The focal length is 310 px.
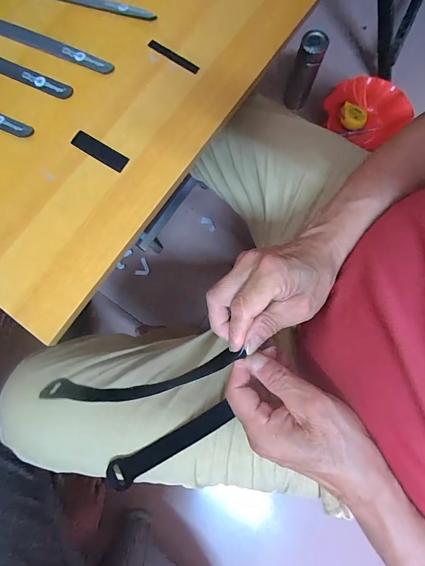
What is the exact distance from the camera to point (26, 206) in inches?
12.09

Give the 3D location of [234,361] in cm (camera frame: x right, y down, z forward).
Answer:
(1.9, 6.7, 27.1)

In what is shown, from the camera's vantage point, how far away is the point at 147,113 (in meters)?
0.333

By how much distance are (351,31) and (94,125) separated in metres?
1.015

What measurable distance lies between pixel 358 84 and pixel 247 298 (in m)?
0.893

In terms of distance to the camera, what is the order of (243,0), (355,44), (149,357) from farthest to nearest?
1. (355,44)
2. (243,0)
3. (149,357)

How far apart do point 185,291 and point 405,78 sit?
947 millimetres

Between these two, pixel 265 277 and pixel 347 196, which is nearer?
pixel 265 277

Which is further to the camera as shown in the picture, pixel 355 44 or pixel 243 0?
pixel 355 44

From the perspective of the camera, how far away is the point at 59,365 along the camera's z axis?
0.337 metres

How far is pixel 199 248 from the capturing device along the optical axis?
824 millimetres

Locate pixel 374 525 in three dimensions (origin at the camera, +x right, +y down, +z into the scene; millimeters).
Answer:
(115, 173, 238)

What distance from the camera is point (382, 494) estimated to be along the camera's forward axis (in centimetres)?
22.6

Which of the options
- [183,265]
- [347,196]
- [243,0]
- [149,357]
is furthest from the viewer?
[183,265]

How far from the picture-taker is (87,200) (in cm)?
31.1

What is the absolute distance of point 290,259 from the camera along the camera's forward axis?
0.840 ft

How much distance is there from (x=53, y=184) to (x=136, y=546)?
694mm

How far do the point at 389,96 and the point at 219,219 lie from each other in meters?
0.591

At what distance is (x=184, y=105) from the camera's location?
33.6cm

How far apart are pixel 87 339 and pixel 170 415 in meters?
0.147

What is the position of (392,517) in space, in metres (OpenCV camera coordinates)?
(0.122, 0.159, 0.227)

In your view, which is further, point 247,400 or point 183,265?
point 183,265

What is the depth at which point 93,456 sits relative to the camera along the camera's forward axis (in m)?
0.313
